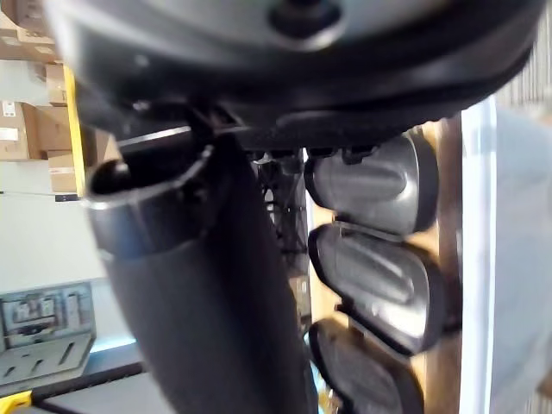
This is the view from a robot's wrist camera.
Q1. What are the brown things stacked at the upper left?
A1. Cardboard boxes

Q2. Please determine whether the housings at x=371, y=276 is closer to the camera than the point at x=224, y=360. Yes or no?
A2. No

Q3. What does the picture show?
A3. A sideways close-up of black gripper parts near a row of dark, rounded shells, with cardboard boxes in the background.

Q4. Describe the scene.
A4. The view is turned sideways, with blurry black gripper parts filling much of the foreground. Beside them, several dark, glossy, rounded shells sit in a row on a tan surface. Cardboard boxes, a yellow beam and a pale wall are visible in the background.

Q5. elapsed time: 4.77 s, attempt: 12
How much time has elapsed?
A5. 4.77 s

